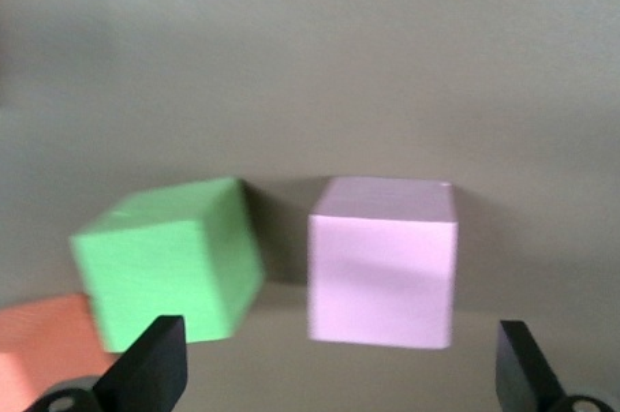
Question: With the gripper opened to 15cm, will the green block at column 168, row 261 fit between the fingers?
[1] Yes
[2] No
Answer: 1

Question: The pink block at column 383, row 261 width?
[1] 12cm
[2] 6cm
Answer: 2

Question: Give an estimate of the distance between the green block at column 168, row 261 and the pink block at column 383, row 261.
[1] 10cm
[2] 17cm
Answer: 1

